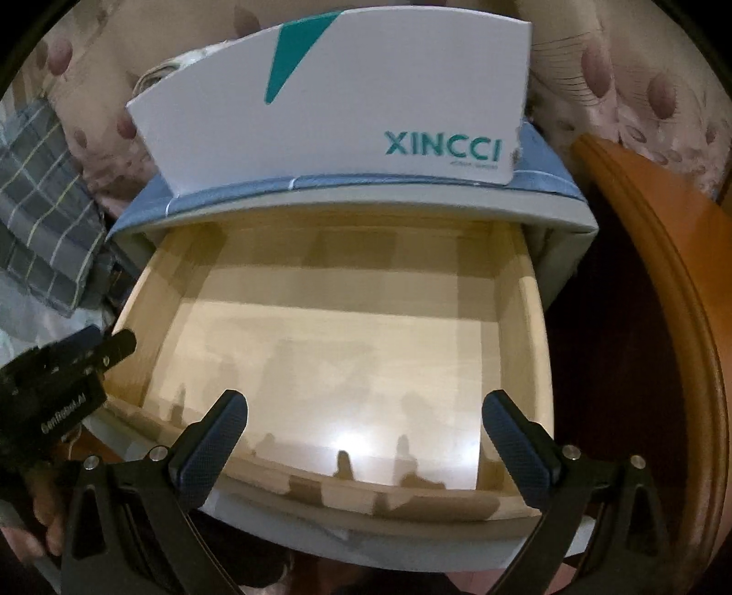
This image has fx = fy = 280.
Estimate the true distance between the white XINCCI box near (343, 119) and the pale wooden drawer near (535, 330). Measure in cm. Tell me briefly.
18.2 centimetres

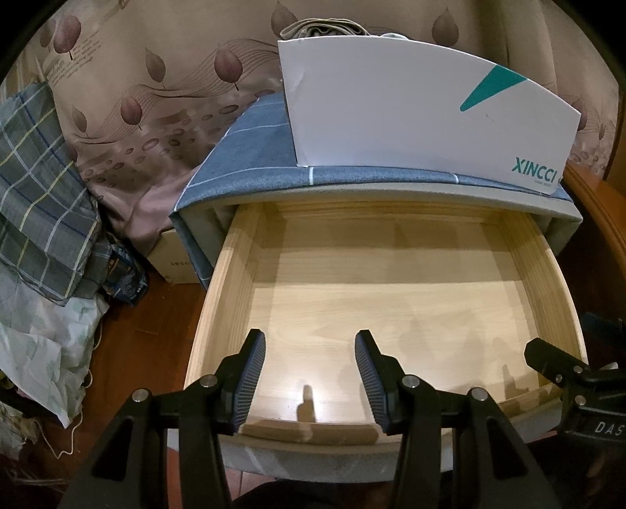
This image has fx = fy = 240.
Estimate the true distance between the surface at (216, 89) and the surface at (429, 259). Measure in cm. Tell me briefly.
52.9 centimetres

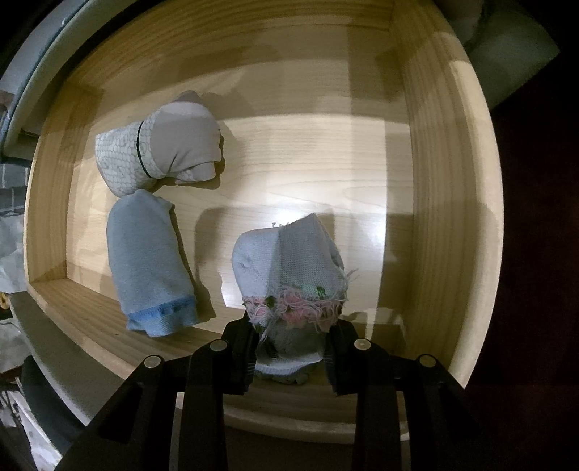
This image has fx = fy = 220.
Estimate the true distance between the surface at (206, 190) and the surface at (332, 74). Measure in cm. Tell me briefly.
12.7 centimetres

